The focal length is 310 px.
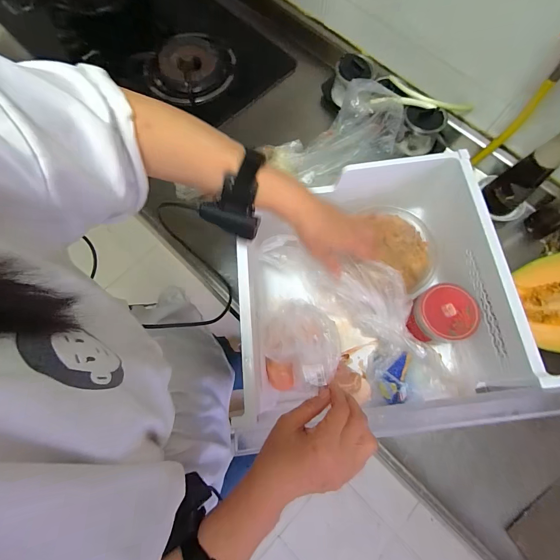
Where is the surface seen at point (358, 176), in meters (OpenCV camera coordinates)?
(0.123, -0.161, 0.485)

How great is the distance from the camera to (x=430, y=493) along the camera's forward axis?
491 millimetres

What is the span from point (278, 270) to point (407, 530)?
1405mm

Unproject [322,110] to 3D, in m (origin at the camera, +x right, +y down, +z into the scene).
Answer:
(0.098, -0.390, 0.715)

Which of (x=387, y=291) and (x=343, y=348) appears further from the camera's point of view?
(x=343, y=348)

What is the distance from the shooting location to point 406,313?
0.47 m

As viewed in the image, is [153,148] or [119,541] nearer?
[119,541]

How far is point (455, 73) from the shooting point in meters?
0.71

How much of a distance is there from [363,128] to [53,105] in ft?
1.57

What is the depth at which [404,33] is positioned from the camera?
0.68 metres

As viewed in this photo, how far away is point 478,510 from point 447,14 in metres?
0.92

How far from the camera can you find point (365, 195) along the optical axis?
0.52 metres

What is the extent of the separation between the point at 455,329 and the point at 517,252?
0.37 metres

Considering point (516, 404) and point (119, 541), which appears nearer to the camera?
point (119, 541)

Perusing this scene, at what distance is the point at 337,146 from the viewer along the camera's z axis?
575mm

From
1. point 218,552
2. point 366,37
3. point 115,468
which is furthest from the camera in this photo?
point 366,37

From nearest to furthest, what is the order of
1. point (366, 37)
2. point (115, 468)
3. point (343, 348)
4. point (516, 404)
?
point (115, 468), point (516, 404), point (343, 348), point (366, 37)

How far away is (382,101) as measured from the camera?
59.3 cm

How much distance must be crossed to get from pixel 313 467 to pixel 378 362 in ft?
0.77

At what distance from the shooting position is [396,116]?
54.2 centimetres

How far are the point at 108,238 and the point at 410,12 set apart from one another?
1.37 metres

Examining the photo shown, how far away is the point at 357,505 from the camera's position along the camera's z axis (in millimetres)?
1411

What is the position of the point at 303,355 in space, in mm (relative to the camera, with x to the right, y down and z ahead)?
(34, 105, 440)
